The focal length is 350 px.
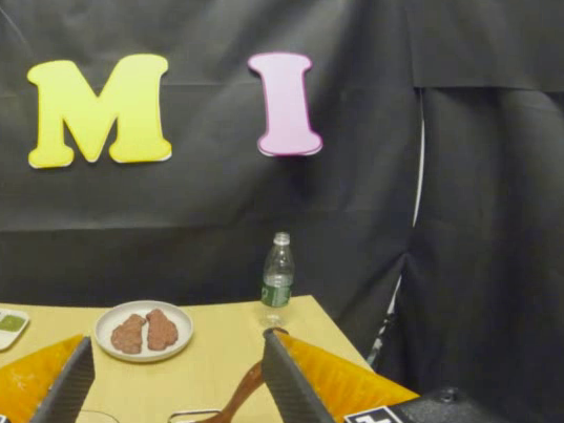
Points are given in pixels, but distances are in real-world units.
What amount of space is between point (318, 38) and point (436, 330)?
0.985 metres

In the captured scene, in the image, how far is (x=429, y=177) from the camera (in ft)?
3.152

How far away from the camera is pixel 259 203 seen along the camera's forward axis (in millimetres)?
836

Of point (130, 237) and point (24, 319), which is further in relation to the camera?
point (130, 237)

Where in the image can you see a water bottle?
(277, 274)

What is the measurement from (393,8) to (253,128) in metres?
0.702

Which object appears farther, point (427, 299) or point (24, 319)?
point (427, 299)

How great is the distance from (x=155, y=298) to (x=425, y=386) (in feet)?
2.875

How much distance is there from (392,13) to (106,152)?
1005 mm

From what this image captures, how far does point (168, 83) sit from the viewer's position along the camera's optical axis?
72.9 centimetres

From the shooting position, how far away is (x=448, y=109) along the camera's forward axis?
85.6 centimetres

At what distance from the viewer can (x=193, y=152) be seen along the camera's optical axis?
766 millimetres

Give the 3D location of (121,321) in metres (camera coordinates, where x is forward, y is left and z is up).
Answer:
(0.593, 0.310, -0.258)

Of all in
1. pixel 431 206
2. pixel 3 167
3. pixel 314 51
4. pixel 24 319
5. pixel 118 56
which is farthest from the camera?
pixel 431 206

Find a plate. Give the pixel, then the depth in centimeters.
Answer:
(142, 331), 57.2 centimeters

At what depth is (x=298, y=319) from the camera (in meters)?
0.686

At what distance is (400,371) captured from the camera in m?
0.977

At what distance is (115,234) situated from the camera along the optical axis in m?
0.714

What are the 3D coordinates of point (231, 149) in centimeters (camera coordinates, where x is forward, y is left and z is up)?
(79.5, 11.6, 16.8)
